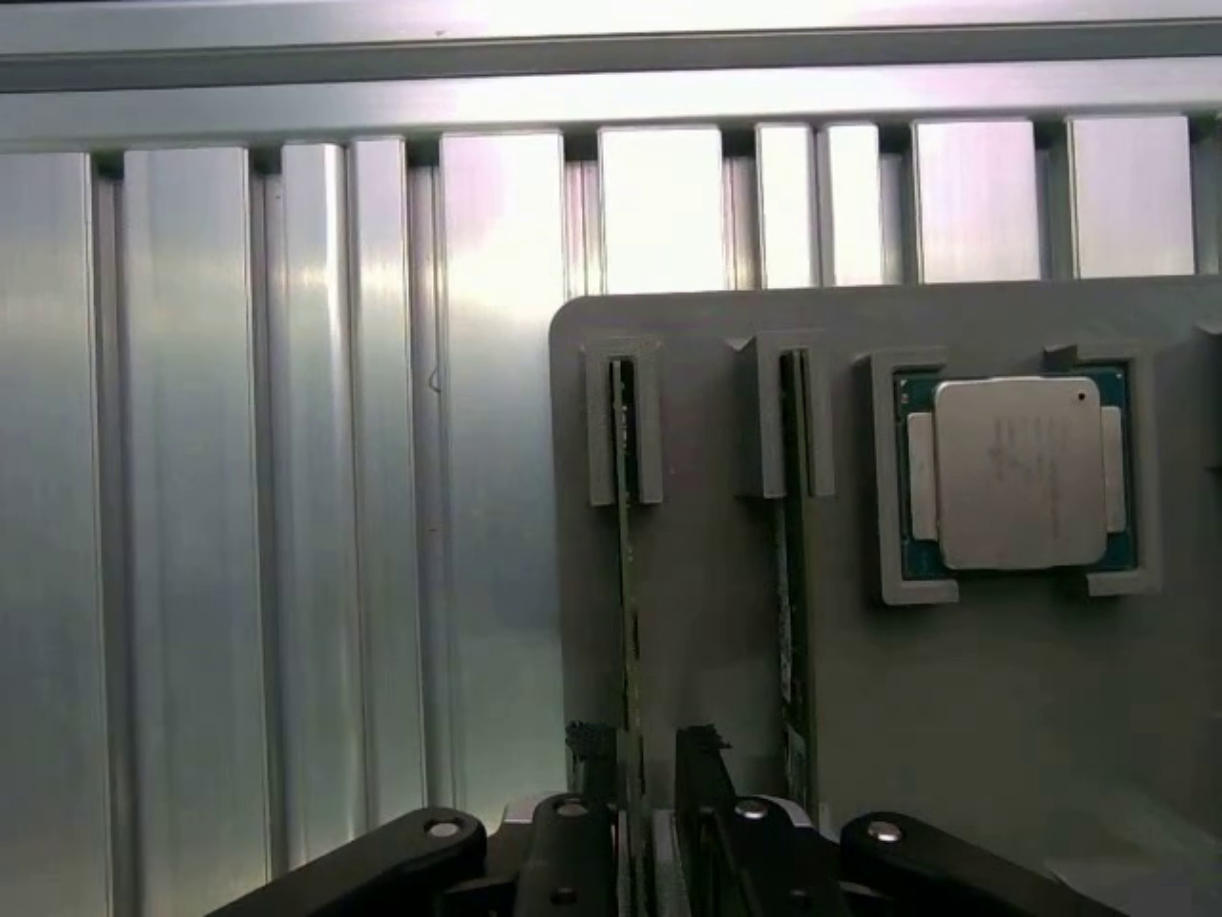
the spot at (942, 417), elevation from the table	0.9 inches
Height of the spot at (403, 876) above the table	3.8 inches
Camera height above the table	7.4 inches
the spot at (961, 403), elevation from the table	0.9 inches
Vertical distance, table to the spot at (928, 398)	0.7 inches
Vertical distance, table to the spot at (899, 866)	3.8 inches
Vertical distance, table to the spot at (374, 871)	3.8 inches
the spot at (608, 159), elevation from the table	0.0 inches
